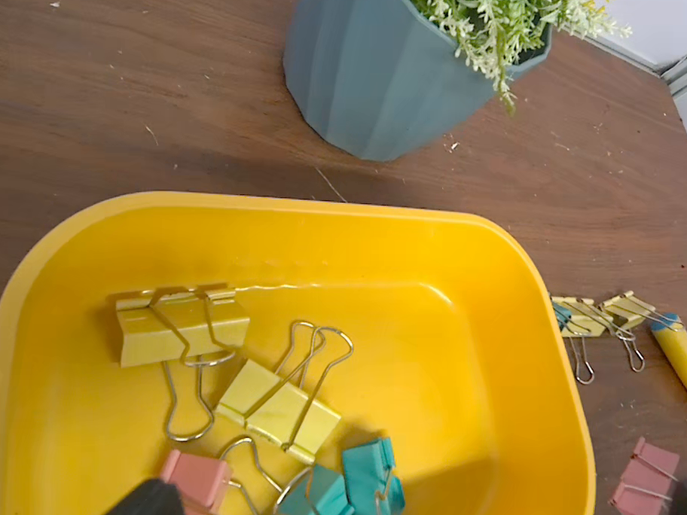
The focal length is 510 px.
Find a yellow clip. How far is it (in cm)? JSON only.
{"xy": [264, 403], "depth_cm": 22.8}
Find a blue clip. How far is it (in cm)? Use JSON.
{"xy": [375, 491], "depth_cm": 23.7}
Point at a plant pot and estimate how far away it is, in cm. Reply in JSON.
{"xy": [385, 86], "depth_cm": 26.6}
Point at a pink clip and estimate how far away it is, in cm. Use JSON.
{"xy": [199, 475], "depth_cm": 20.2}
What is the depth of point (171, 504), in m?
0.089
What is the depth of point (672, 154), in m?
0.629
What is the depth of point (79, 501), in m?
0.191
